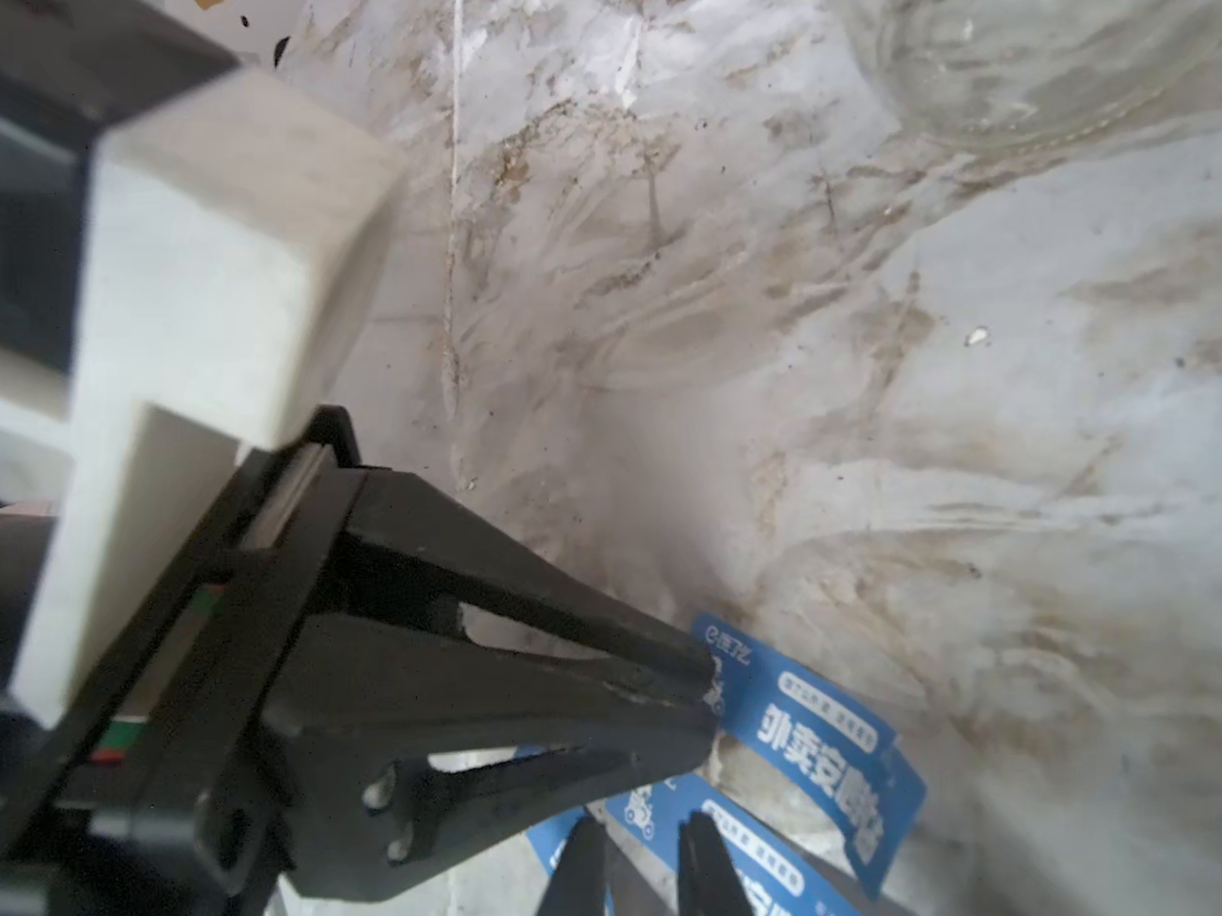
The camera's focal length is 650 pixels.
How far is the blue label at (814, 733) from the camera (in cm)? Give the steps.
True size ≈ 2.1 cm
Endpoints: (776, 767), (855, 699)
Apparent size = √((855 - 776)² + (767 - 699)²) = 104 px
Depth = focal length · true size / apparent size = 650 · 2.1 / 104 = 13.1 cm
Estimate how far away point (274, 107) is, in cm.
7.2
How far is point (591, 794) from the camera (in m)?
0.14
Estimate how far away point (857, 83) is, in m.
0.16
